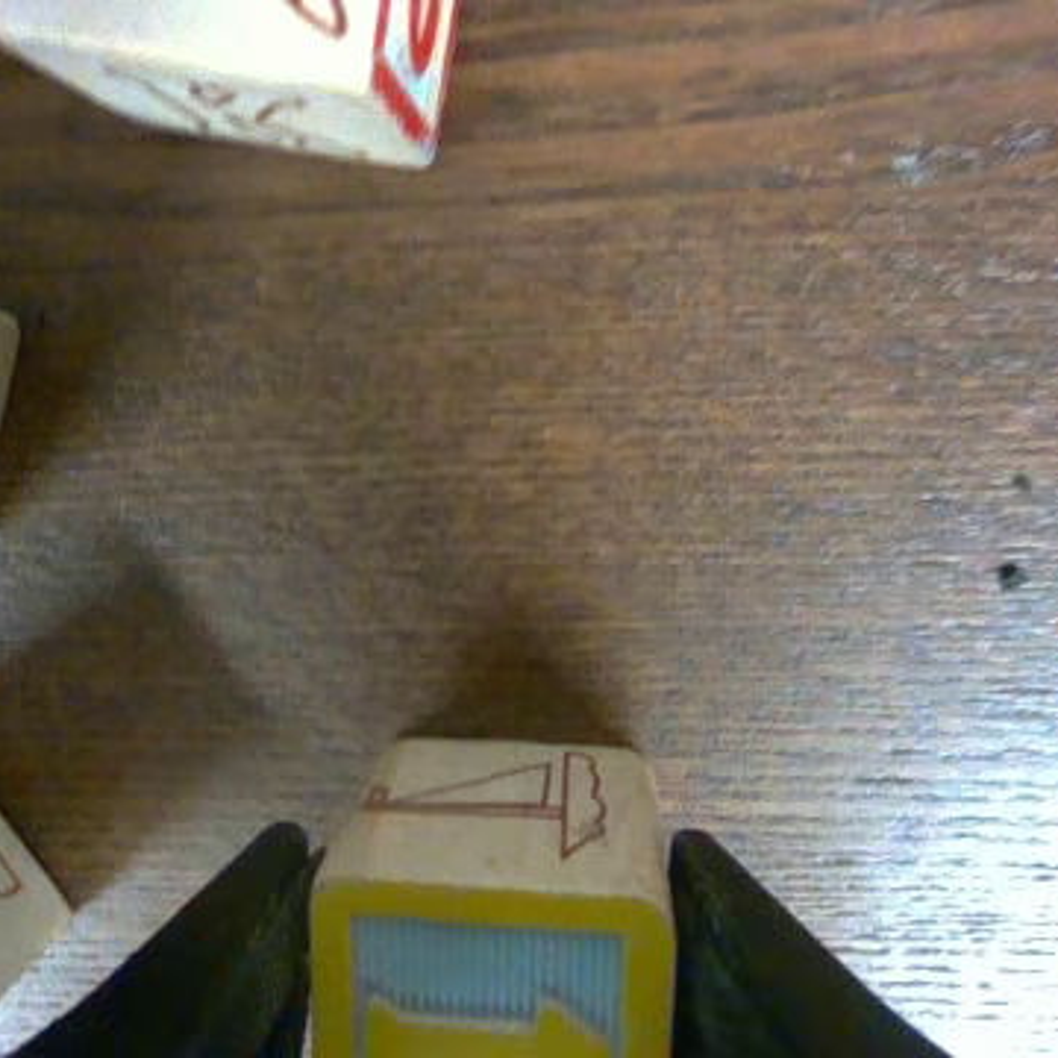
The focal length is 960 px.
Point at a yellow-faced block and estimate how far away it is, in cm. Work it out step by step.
Location: (495, 912)
Opposite edges: (315, 899), (668, 899)
Size in pixels = 668 - 315 = 353 px
Real size: about 2.8 cm
Depth = focal length * real size / size in pixels = 960 * 2.8 / 353 = 7.6 cm
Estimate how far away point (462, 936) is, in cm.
7.5
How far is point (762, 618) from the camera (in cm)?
10.2
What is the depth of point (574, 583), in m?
0.104
